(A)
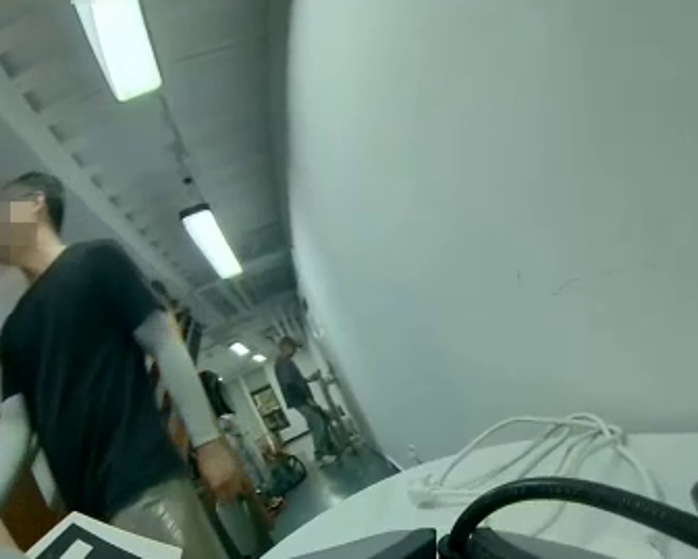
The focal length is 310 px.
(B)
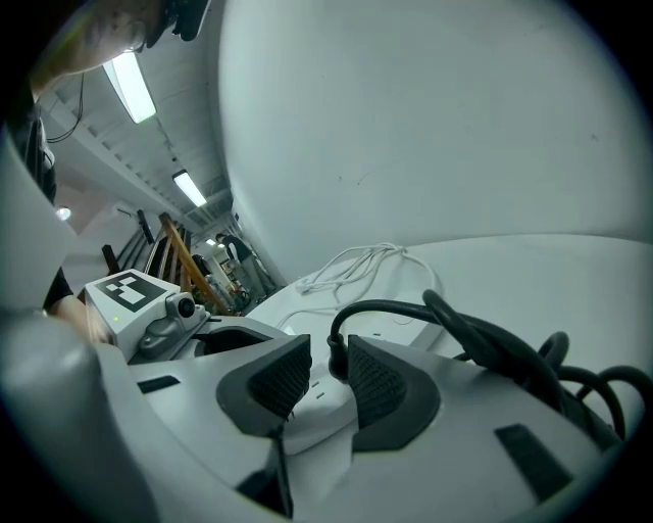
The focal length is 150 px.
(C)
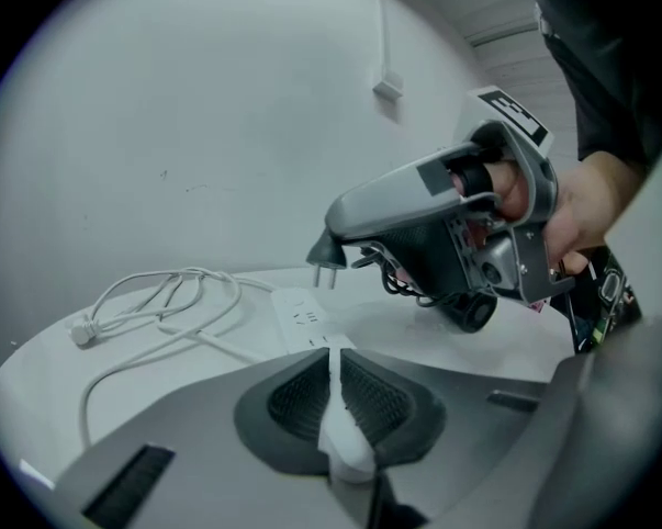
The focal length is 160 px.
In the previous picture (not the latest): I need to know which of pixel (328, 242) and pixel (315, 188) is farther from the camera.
Pixel (328, 242).
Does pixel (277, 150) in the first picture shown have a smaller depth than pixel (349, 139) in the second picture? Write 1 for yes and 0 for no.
0
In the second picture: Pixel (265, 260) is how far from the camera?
268cm.
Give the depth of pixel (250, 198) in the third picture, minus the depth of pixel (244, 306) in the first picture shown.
-362cm.
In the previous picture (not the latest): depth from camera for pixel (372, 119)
24cm.
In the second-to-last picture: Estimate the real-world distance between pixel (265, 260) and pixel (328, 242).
229cm.
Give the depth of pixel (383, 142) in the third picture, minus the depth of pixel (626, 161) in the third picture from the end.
20cm.
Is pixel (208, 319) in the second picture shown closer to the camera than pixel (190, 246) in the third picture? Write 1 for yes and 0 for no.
1
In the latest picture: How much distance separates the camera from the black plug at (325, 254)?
11cm.
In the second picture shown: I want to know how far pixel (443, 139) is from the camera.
17cm.
